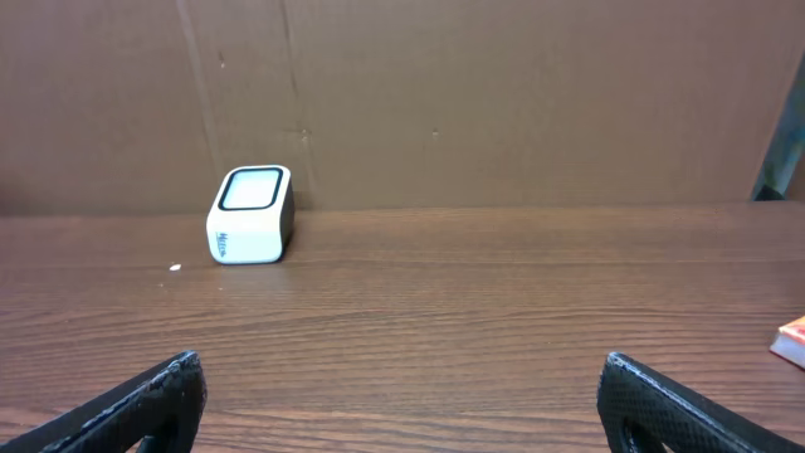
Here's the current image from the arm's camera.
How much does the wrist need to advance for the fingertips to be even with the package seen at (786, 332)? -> The along-axis distance from the fingertips to the package seen at (786, 332) works out to 19.7 cm.
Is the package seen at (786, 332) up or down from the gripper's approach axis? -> In the gripper's own frame, pointing straight at the package seen at (786, 332) requires the gripper to move down.
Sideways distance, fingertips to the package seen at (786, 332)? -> Measured left/right from the fingertips, the package seen at (786, 332) sits 31.8 cm to the right.
